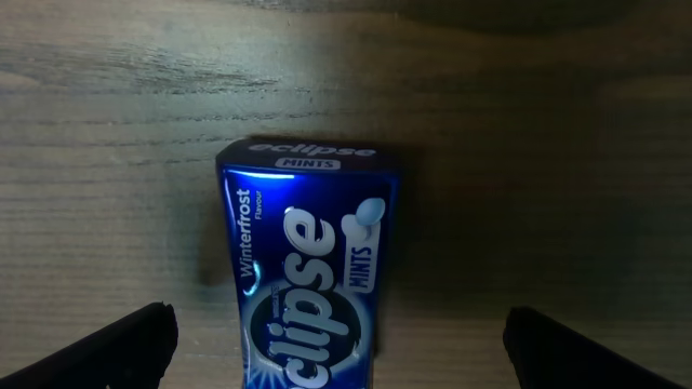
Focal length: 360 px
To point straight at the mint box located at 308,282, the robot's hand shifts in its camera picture up.
